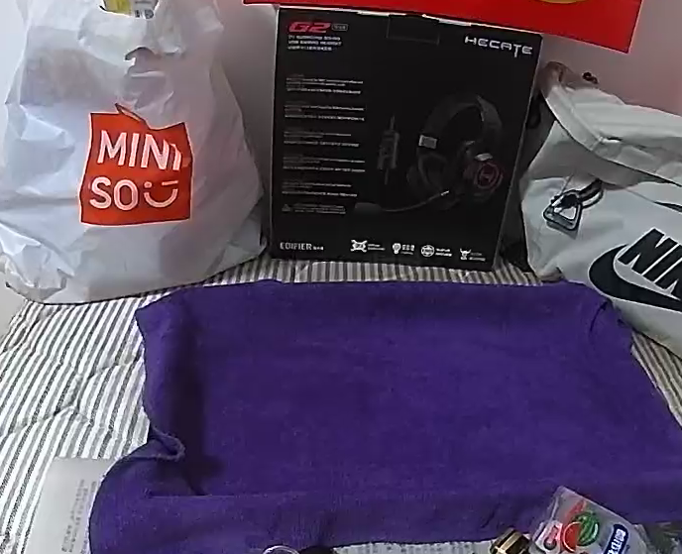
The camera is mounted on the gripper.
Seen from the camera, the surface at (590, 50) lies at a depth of 546 millimeters.
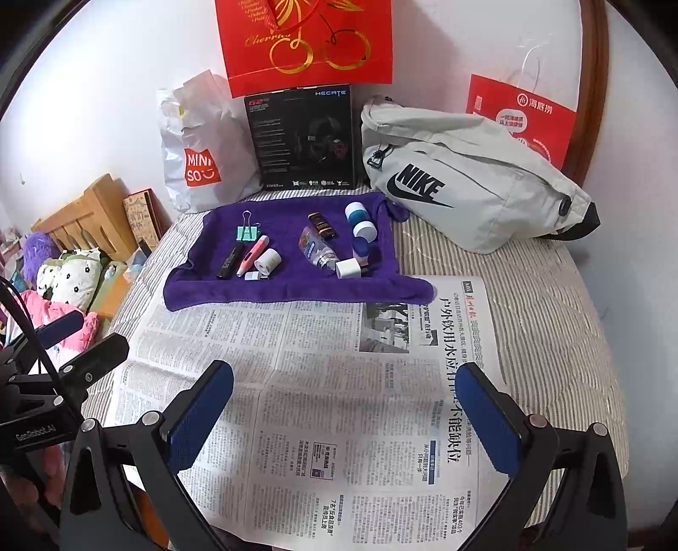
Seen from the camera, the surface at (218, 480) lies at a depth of 197 millimeters.
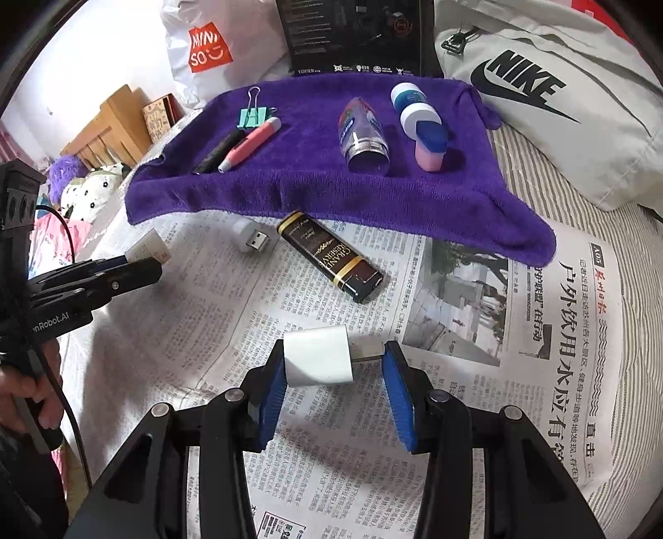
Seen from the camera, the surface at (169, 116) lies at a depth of 527 millimeters.
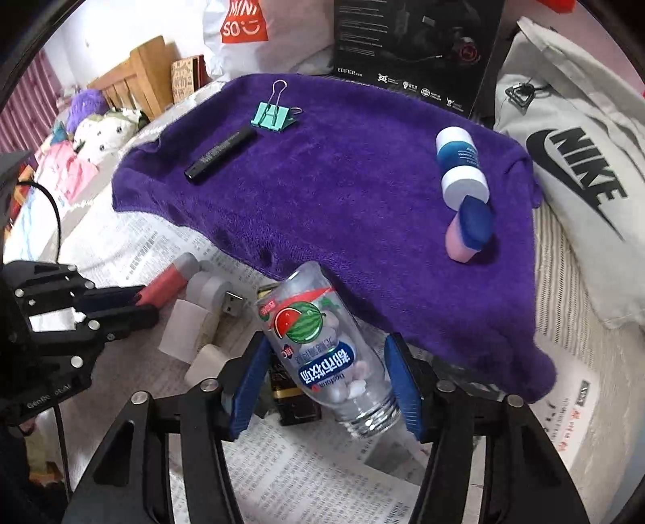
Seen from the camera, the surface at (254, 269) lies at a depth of 150 millimeters.
